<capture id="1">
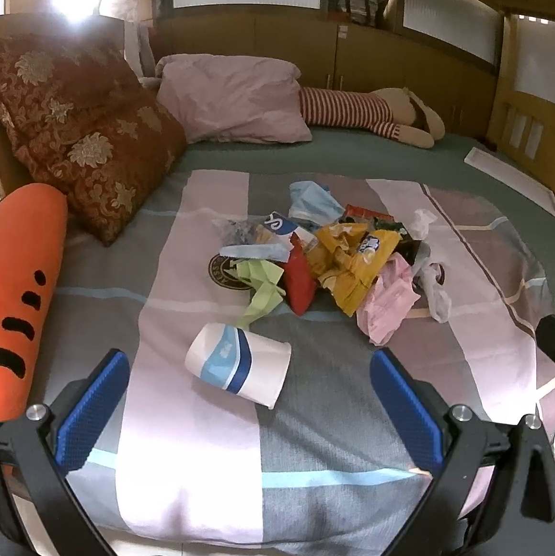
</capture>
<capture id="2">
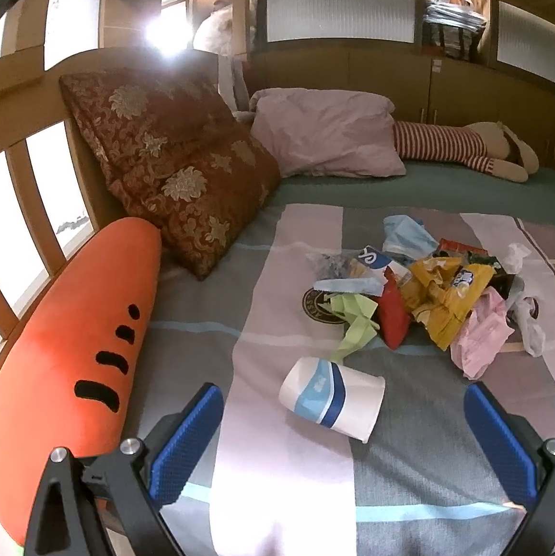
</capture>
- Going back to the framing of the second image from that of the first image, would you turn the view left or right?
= left
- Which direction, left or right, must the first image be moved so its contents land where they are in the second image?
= right
